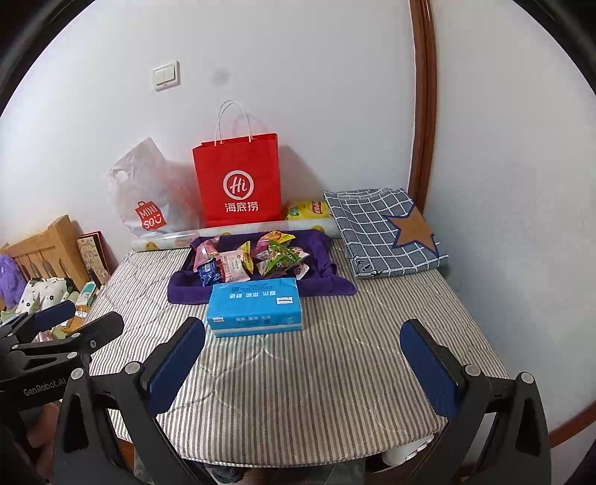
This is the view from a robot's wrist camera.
Q1. Tell me how much more distant pixel column 249, row 253 is than pixel column 369, row 387.
A1. 20.0 centimeters

Q2. Estimate the distance between the camera and pixel column 424, row 240.
A2. 54.0 centimeters

Q3. depth from camera for pixel column 359, row 120
A3. 60.8 centimeters

Q4. Estimate the distance that separates pixel column 424, row 240 and pixel column 205, row 177.
A4. 60.8 centimeters

Q5. If I drew a straight line from pixel column 249, row 253 to pixel column 195, row 204, how long would it be?
A5. 30.3 centimeters

